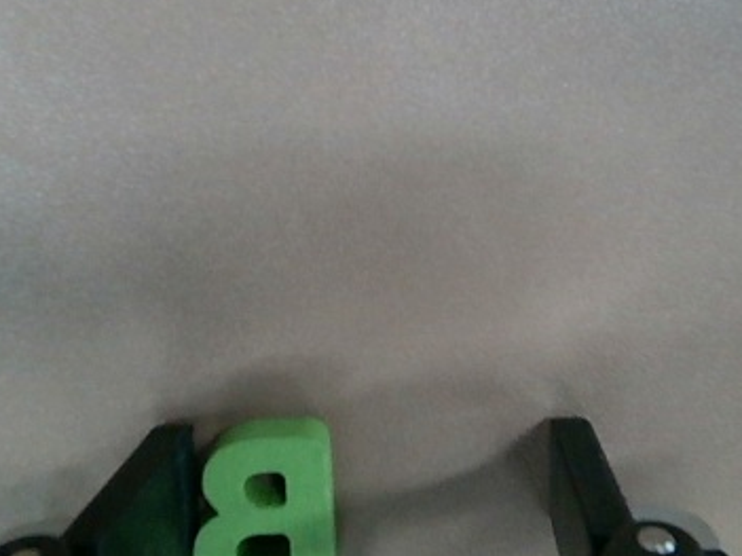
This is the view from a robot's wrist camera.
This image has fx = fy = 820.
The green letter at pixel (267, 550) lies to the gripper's left.
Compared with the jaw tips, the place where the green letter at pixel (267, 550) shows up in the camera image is lower.
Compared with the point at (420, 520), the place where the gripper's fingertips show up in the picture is higher.
